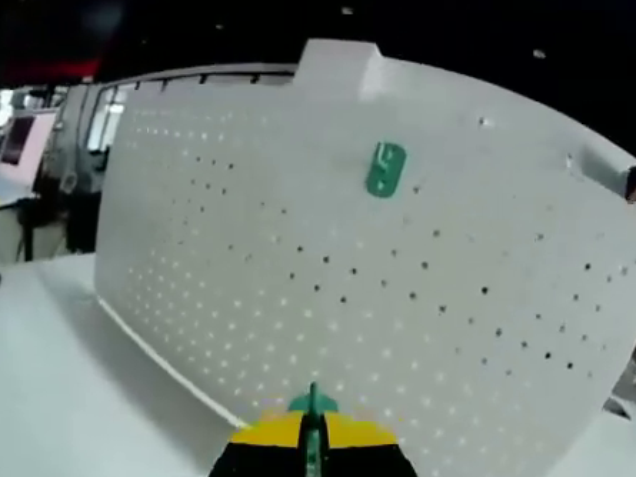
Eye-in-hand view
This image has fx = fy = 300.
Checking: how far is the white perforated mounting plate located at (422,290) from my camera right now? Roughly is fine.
It's 9 in away.

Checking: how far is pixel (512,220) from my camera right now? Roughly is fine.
It's 8 in away.

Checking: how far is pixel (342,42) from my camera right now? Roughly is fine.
It's 101 in away.

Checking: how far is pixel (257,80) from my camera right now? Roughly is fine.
It's 144 in away.

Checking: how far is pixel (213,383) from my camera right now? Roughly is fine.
It's 13 in away.

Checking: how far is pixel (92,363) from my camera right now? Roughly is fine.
It's 12 in away.

